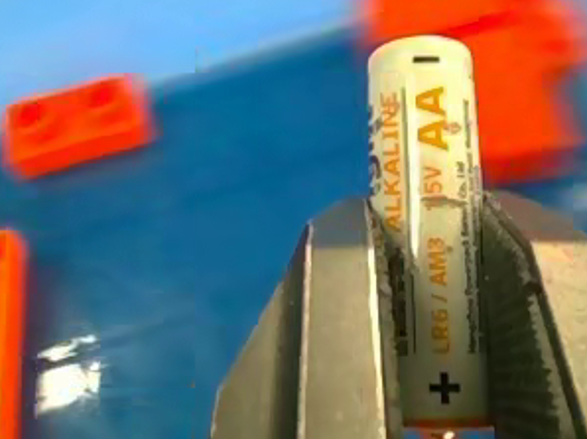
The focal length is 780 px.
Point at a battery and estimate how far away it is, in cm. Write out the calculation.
Pixel: (424, 128)
Opposite edges: (421, 38), (434, 428)
Size in pixels = √((434 − 421)² + (428 − 38)²) = 390 px
True size ≈ 4.9 cm
Depth = focal length × true size ÷ size in pixels = 780 × 4.9 ÷ 390 = 9.8 cm
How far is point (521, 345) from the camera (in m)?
0.073
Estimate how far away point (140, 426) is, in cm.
14.8
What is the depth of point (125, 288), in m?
0.162
